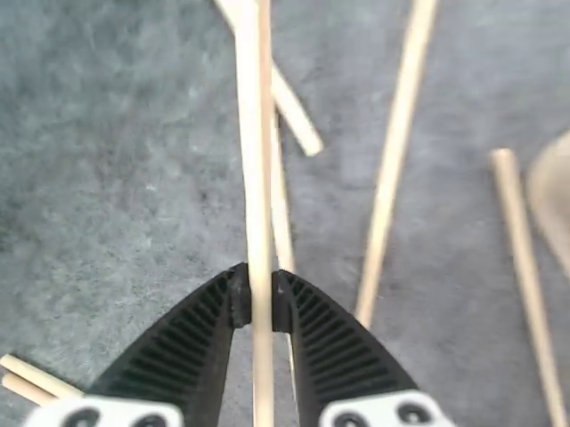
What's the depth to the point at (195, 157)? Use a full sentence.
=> From where the picture was taken, the point at (195, 157) is about 14.2 cm away.
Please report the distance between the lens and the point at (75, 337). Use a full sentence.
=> Seen from the camera, the point at (75, 337) lies at a depth of 15.9 cm.
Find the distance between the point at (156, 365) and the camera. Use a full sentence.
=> The estimated depth of the point at (156, 365) from the camera is 8.6 cm.
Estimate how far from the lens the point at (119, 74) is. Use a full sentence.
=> In this image, the depth of the point at (119, 74) is roughly 13.3 cm.
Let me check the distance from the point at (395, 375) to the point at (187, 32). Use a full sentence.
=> The distance separating the point at (395, 375) and the point at (187, 32) is roughly 11.8 cm.
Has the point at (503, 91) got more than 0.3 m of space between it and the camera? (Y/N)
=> N
